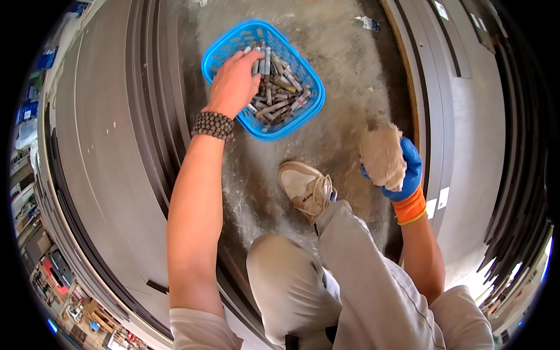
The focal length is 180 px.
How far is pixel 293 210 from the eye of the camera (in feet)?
1.776

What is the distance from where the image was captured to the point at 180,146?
0.335 m

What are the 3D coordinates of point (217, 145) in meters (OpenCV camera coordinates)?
(-0.102, -0.052, 0.254)

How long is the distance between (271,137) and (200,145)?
0.149 m

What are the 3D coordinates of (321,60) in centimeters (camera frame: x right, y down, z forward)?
(9.3, -31.1, 38.9)

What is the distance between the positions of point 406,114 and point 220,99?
0.510m

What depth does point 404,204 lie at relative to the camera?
30.3cm

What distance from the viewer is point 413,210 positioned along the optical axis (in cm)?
29.0

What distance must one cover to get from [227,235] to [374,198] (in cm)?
50.8

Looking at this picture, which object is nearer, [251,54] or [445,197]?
[251,54]

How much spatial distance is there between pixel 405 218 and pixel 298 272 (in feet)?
0.809

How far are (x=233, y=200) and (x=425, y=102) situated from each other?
0.583 metres

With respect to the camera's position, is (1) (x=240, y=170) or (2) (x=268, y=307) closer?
(2) (x=268, y=307)

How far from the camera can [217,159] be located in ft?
0.838

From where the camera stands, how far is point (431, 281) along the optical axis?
22.9cm

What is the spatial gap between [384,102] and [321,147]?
9.12 inches

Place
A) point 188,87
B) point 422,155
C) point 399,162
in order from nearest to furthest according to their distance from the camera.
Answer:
1. point 399,162
2. point 422,155
3. point 188,87

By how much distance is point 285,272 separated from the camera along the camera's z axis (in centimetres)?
31.9

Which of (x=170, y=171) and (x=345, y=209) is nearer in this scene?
(x=170, y=171)

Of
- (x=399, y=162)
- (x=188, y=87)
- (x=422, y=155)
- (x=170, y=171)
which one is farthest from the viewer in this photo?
(x=188, y=87)

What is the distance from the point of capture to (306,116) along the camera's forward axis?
33.7 centimetres

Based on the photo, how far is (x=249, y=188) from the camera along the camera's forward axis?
0.523 meters

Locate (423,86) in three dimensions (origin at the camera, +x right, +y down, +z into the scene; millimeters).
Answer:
(301, -203, 264)
